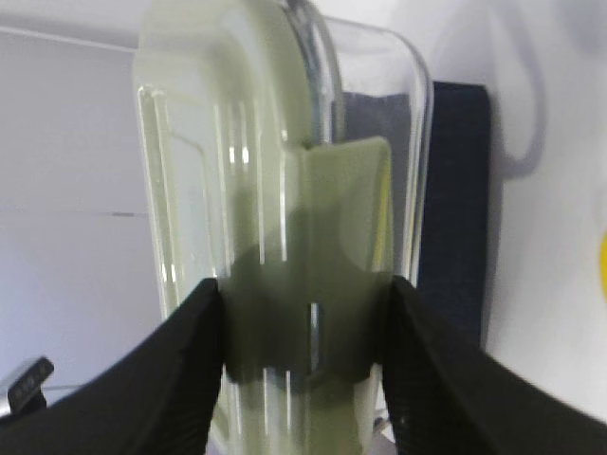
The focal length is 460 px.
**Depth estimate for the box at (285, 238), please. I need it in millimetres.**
93 millimetres.

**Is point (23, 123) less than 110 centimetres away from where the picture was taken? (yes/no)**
Yes.

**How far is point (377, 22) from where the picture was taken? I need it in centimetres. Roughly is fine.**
56 centimetres.

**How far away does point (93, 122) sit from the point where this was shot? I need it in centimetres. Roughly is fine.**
77 centimetres.

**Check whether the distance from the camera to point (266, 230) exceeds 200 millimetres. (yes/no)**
No.

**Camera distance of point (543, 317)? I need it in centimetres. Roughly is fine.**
32 centimetres.

